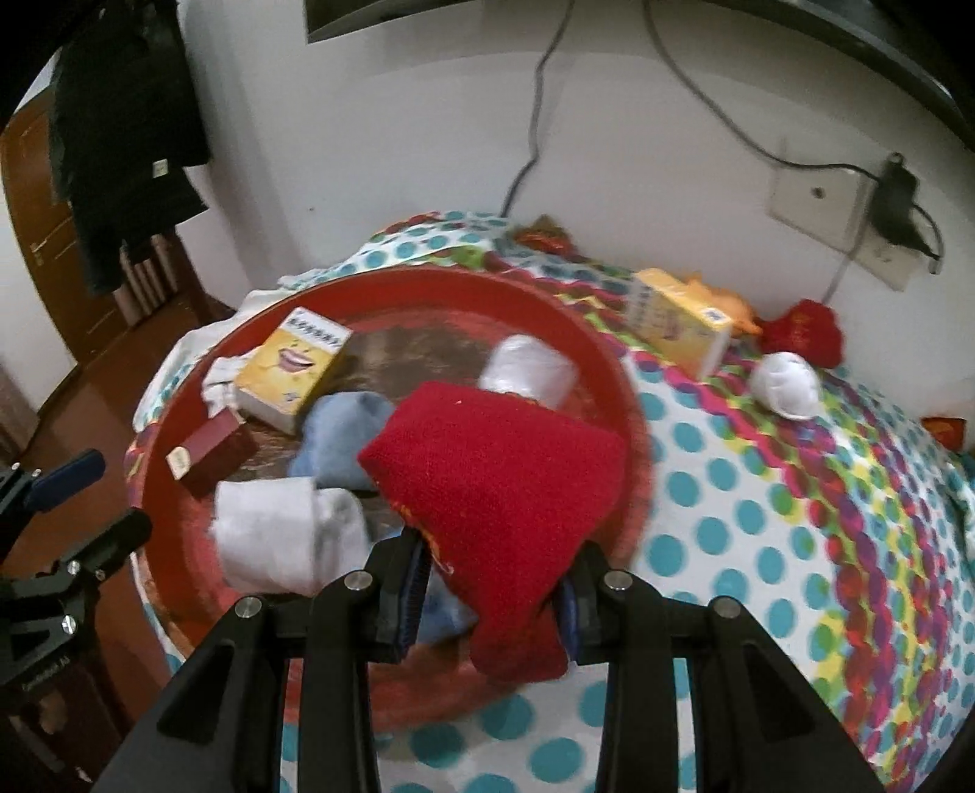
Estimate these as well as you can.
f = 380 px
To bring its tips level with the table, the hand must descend 5.9 centimeters.
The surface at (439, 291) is 1.6 centimeters above the table.
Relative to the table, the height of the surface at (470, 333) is 0.0 centimeters.
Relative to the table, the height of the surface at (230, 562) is 4.6 centimeters.
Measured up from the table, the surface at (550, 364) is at 4.1 centimeters.
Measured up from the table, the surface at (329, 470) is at 2.5 centimeters.
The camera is 18.1 centimeters above the table.
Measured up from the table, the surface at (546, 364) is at 3.9 centimeters.
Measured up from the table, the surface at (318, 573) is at 3.0 centimeters.
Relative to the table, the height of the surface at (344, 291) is 2.5 centimeters.
